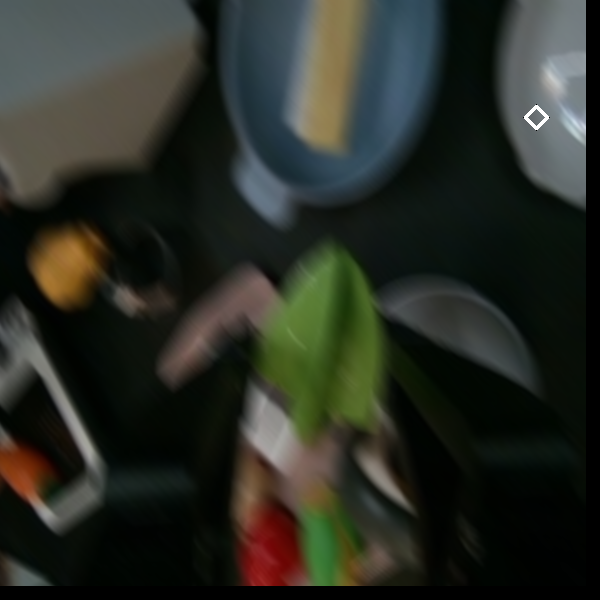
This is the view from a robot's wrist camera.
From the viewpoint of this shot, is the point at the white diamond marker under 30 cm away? yes
